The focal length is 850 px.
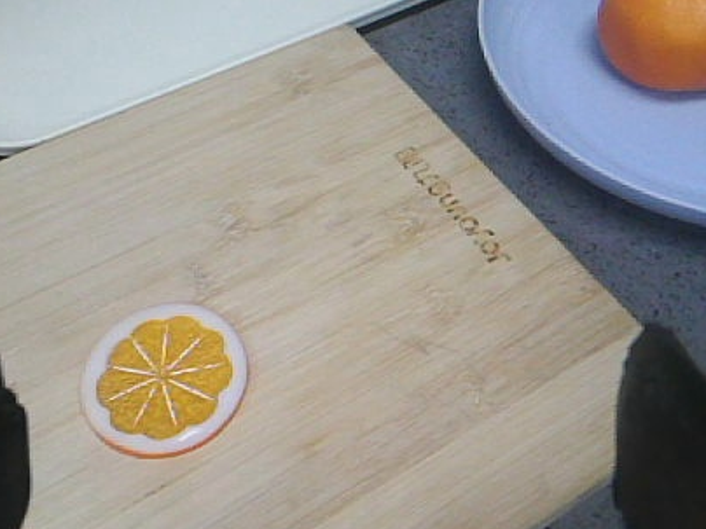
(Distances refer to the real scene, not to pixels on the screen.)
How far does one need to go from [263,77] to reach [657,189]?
0.601 feet

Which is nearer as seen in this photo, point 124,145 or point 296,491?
point 296,491

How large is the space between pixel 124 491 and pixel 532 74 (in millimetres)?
263

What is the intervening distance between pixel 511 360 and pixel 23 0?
1.057 ft

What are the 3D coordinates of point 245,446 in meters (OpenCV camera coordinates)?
(-0.036, 0.061, 0.291)

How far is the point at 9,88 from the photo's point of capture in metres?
0.411

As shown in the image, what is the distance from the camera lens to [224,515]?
0.910 ft

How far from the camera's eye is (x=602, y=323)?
31.8 cm

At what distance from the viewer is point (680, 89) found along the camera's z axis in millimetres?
390

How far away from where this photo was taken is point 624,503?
104 mm

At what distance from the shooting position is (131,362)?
1.000 ft

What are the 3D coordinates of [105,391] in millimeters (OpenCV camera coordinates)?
(-86, 44, 298)

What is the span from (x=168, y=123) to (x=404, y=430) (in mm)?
178

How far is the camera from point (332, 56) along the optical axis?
1.331 ft

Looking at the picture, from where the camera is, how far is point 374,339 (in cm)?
31.6

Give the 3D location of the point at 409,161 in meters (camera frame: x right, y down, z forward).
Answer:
(0.024, -0.044, 0.365)

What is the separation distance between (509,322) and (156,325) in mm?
130

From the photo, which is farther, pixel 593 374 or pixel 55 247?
pixel 55 247

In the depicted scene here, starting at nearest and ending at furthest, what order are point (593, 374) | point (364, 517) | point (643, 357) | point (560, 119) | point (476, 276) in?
point (643, 357) → point (364, 517) → point (593, 374) → point (476, 276) → point (560, 119)

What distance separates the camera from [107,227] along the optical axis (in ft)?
1.133

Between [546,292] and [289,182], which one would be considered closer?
[546,292]

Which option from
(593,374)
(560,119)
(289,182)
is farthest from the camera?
(560,119)

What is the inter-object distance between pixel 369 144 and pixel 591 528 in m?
0.178
